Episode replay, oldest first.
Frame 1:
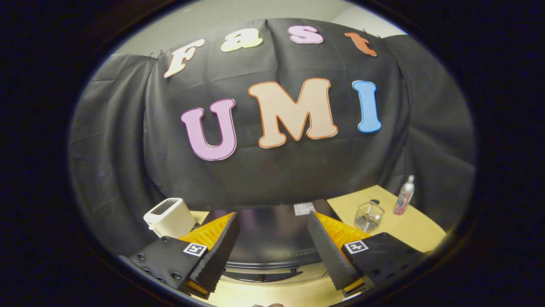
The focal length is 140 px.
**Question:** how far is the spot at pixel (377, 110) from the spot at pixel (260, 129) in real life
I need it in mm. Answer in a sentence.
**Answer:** The direct distance between the spot at pixel (260, 129) and the spot at pixel (377, 110) works out to 589mm.

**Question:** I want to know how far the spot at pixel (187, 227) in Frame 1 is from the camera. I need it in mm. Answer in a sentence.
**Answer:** Looking through the camera, the spot at pixel (187, 227) in Frame 1 is about 414mm away.

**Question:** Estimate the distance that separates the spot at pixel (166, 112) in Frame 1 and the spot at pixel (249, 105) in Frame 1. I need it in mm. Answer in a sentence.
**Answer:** The direct distance between the spot at pixel (166, 112) in Frame 1 and the spot at pixel (249, 105) in Frame 1 works out to 478mm.

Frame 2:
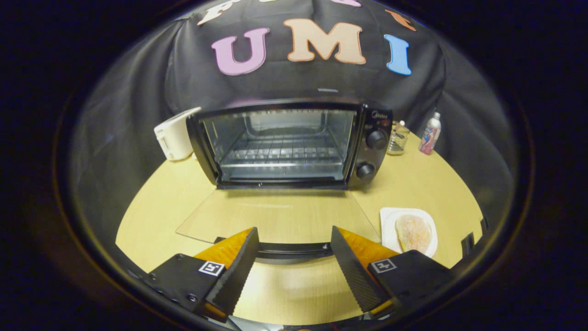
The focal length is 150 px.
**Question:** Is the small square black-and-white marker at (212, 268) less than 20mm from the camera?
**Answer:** No

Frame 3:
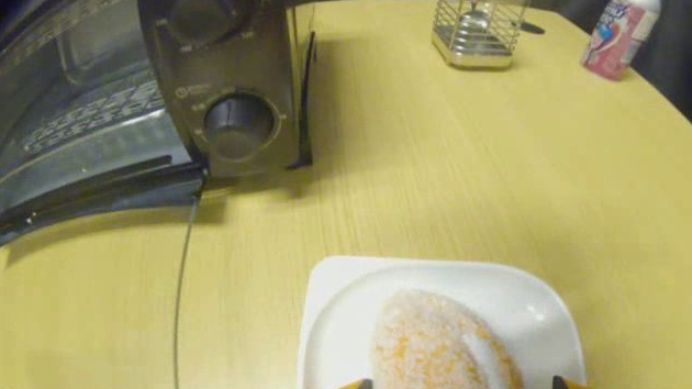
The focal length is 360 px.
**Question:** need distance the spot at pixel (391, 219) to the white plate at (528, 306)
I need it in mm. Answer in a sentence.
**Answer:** The distance of the spot at pixel (391, 219) from the white plate at (528, 306) is about 98mm.

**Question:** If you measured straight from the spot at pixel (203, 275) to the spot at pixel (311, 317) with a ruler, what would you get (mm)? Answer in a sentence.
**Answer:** The spot at pixel (203, 275) and the spot at pixel (311, 317) sit about 77mm from each other.

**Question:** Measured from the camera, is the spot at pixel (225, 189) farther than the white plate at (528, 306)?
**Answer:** Yes

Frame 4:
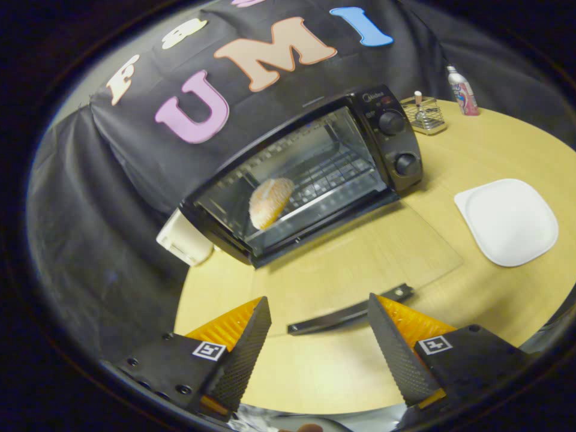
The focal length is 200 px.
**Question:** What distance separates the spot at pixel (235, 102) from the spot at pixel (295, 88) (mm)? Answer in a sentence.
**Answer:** Taking depth into account, the spot at pixel (235, 102) and the spot at pixel (295, 88) are 215mm apart.

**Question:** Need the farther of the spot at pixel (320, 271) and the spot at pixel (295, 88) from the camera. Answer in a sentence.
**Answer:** In terms of distance to the camera, between the spot at pixel (320, 271) and the spot at pixel (295, 88) the larger belongs to the spot at pixel (295, 88).

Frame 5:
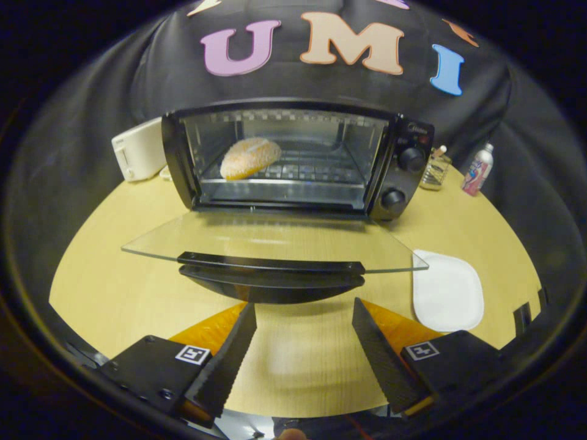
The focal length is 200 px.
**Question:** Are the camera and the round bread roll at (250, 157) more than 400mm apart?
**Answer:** No

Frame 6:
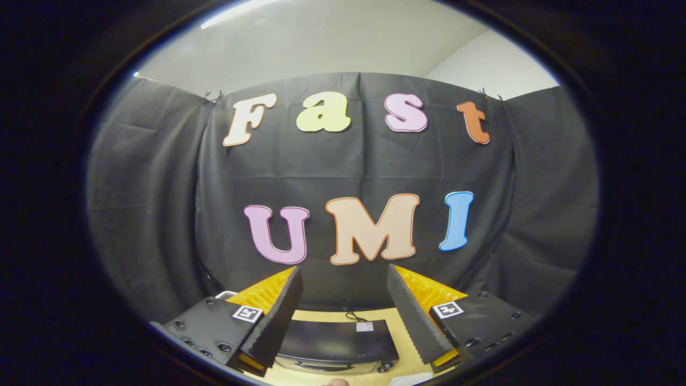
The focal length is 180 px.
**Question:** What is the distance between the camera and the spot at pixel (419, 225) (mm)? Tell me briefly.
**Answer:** The scene depth at the spot at pixel (419, 225) is 651mm.

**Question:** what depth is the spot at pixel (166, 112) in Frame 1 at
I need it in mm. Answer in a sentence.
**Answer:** The z-distance from the camera to the spot at pixel (166, 112) in Frame 1 is 537mm.

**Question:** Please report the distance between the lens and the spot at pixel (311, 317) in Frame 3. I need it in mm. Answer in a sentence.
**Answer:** The spot at pixel (311, 317) in Frame 3 appears at a camera distance of 170mm.

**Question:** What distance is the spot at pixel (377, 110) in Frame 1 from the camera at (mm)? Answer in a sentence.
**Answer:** The photo places the spot at pixel (377, 110) in Frame 1 at a depth of 521mm.

